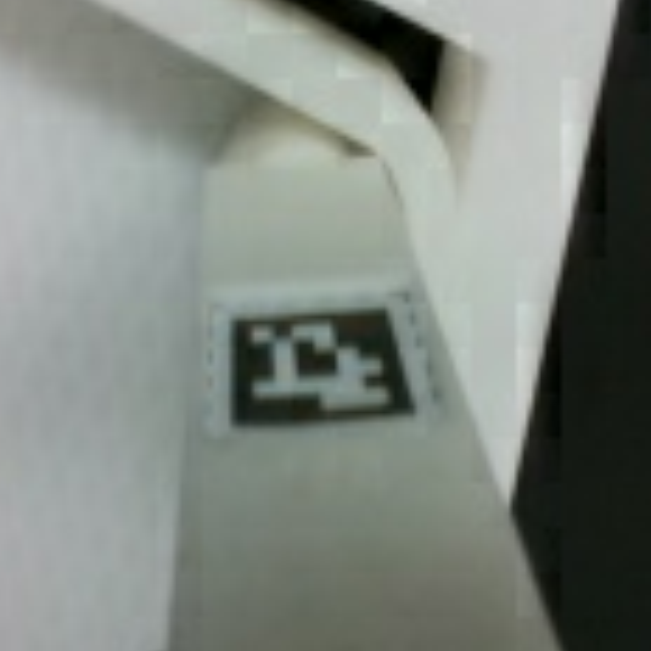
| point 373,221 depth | 121 mm |
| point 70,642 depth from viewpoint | 194 mm |
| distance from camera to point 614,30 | 187 mm |
